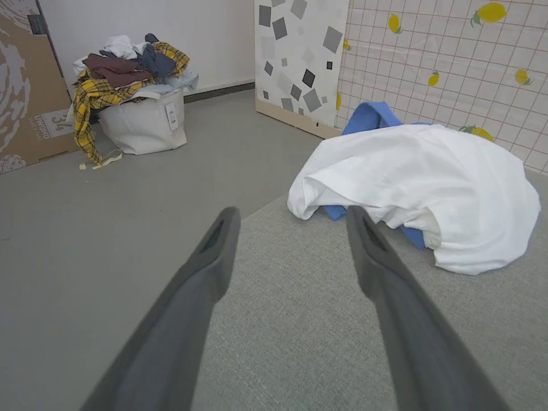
What distance is the pale laundry bag at <142, 122> from the camera at, in cm?
Answer:
Close to 111.2 cm.
What distance is the surface at <490, 223> from the camera at, in cm?
Answer:
Close to 25.3 cm.
What distance is the surface at <401, 289> from the camera at, in cm?
Answer:
Close to 7.3 cm.
What distance is the garment at <426, 177> from the camera at, in cm?
Answer:
Close to 26.1 cm.
What distance is the surface at <515, 108> from the camera at, in cm?
Answer:
Close to 75.7 cm.
What distance is the surface at <282, 113> from the camera at, in cm?
Answer:
Close to 145.9 cm.
Find the distance between the surface at <253, 396> and the camera. In cm, please.
Answer:
Close to 19.9 cm.
What is the direct line distance between the pale laundry bag at <142, 122> and the surface at <282, 113>, in cm?
Answer:
I'd say 68.4 cm.
